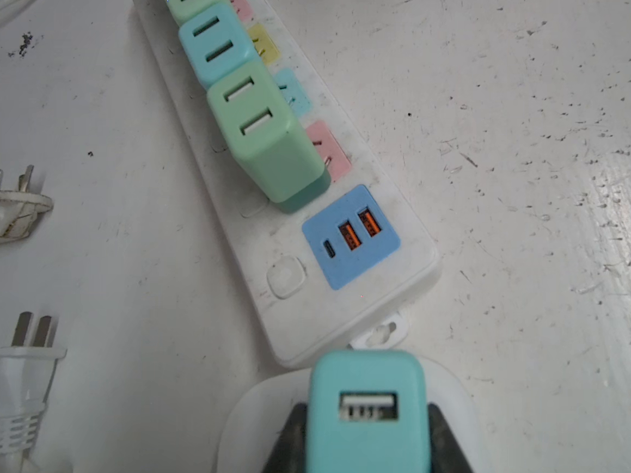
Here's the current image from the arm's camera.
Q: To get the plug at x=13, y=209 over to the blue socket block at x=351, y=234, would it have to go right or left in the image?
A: right
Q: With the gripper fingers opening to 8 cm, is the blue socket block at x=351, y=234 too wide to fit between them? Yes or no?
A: no
